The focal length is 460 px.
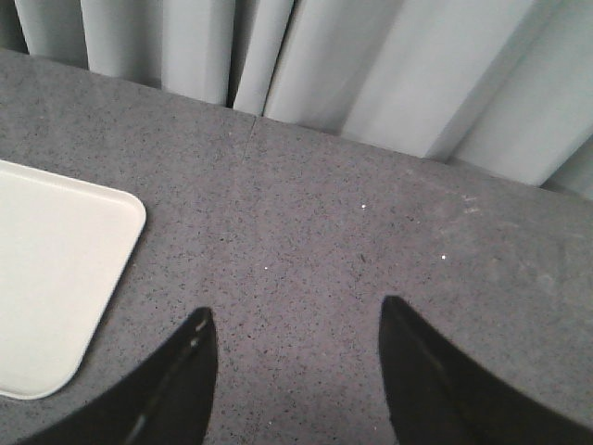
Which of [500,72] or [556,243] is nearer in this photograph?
[500,72]

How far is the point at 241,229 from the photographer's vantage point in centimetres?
51.5

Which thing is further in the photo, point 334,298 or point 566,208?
point 566,208

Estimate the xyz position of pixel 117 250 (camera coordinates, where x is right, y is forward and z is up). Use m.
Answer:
(-0.179, 0.465, -0.039)

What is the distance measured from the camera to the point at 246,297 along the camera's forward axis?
0.468 metres

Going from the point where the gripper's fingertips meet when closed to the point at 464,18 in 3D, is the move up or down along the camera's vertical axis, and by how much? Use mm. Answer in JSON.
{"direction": "up", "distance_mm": 241}

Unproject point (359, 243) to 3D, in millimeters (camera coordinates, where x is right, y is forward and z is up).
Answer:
(78, 537, -37)

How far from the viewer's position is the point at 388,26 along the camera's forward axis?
543 mm

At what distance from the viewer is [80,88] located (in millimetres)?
592

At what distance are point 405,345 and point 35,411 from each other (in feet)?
1.262

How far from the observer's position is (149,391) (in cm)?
7.5

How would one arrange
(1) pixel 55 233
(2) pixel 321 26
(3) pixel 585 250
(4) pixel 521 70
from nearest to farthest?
(1) pixel 55 233
(2) pixel 321 26
(4) pixel 521 70
(3) pixel 585 250

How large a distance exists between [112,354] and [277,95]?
1.207 ft

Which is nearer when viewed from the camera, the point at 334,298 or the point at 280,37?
the point at 334,298

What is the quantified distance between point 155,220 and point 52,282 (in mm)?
116

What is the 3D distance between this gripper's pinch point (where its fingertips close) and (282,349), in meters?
0.344

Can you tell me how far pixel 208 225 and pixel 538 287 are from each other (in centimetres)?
39.7

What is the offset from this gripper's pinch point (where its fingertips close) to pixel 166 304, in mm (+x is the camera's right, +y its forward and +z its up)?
(-127, 330, -58)

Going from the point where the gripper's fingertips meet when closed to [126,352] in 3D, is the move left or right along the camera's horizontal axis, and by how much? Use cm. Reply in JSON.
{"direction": "left", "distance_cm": 15.3}

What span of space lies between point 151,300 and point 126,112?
264 millimetres

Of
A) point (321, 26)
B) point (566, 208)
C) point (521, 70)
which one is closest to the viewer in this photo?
point (321, 26)

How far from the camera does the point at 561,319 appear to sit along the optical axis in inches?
20.87

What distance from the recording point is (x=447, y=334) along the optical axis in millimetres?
490

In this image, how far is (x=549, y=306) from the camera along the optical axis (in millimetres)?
538

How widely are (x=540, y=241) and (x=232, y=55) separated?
1.548 feet

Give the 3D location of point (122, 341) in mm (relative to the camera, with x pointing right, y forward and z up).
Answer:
(-155, 418, -118)

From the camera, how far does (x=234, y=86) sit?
2.037 ft
